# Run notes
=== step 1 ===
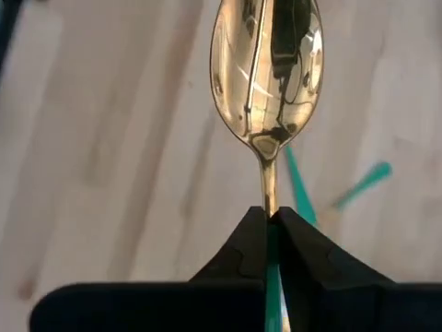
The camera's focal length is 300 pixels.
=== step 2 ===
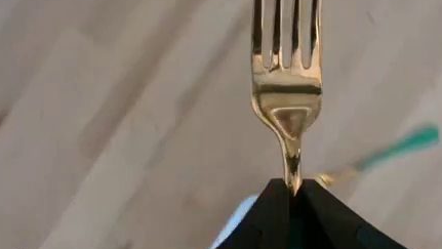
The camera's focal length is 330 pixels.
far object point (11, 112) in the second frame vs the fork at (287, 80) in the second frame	point (11, 112) in the second frame
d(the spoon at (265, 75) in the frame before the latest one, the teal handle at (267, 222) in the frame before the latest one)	1.9 inches
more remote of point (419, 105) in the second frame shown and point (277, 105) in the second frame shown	point (419, 105) in the second frame shown
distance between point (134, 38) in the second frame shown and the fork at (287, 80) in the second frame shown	10.1 inches
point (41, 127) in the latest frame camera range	13.5 inches
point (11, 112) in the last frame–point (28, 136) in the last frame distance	1.1 inches
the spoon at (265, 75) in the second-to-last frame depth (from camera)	3.8 inches
